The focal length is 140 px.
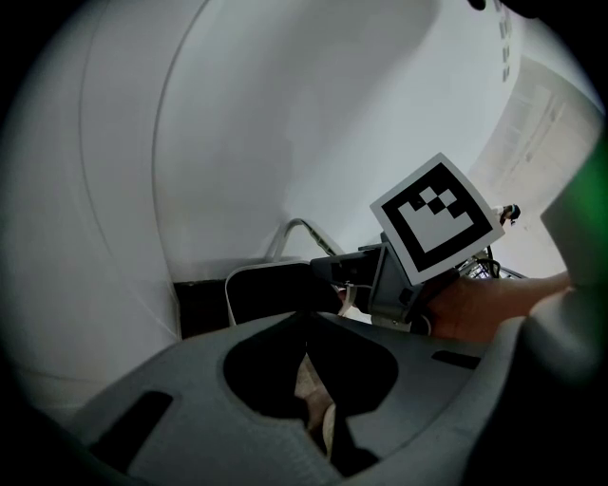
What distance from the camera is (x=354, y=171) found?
0.808 ft

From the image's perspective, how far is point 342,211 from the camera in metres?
0.32

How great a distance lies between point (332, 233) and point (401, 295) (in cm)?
29.9

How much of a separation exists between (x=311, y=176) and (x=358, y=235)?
304 mm

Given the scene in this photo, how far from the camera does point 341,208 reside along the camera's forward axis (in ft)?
1.03

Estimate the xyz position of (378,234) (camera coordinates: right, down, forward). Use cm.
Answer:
(28.8, -3.1, 52.6)

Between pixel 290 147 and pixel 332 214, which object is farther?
pixel 332 214

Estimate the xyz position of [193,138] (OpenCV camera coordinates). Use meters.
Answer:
(-0.119, -0.112, 0.110)

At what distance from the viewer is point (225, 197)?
0.597 feet

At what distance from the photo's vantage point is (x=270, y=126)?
0.14 metres

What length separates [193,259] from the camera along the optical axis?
0.758 feet

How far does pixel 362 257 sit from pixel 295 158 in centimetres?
16.0

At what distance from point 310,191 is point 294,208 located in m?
0.04

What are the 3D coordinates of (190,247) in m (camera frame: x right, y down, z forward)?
(-0.196, 0.008, 0.209)

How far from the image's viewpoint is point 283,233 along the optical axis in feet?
0.96

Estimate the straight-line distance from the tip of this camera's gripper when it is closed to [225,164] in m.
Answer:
0.19

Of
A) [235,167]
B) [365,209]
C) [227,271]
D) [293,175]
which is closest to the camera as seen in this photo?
[235,167]

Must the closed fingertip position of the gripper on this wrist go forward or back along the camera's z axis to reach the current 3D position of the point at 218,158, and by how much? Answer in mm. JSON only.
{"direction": "forward", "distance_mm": 30}

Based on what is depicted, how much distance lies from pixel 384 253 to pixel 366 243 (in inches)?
18.92

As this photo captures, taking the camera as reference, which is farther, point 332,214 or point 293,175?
point 332,214

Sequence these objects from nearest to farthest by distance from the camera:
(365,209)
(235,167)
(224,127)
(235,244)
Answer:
(224,127) < (235,167) < (235,244) < (365,209)

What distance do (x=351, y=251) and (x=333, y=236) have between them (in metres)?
0.17

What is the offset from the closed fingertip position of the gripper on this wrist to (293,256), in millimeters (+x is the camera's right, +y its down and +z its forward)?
(-39, -16, 271)

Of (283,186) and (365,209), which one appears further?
(365,209)

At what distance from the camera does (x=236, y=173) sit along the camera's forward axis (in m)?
0.16

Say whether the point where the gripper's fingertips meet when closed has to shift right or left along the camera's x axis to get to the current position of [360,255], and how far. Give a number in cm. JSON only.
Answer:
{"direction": "right", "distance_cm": 4.2}

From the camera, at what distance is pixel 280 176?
197mm
